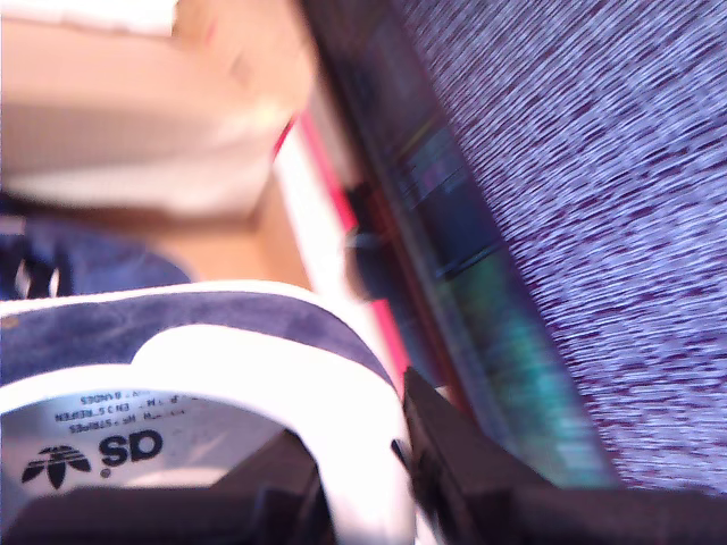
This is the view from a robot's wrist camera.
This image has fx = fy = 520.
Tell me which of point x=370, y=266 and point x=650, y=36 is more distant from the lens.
Point x=370, y=266
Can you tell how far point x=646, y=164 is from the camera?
7.5 inches
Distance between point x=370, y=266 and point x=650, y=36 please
6.5 inches
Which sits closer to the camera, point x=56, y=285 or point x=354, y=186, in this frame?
Point x=56, y=285
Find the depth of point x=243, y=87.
12.4 inches
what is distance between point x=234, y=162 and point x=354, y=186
3.0 inches
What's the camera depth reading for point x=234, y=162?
12.4 inches
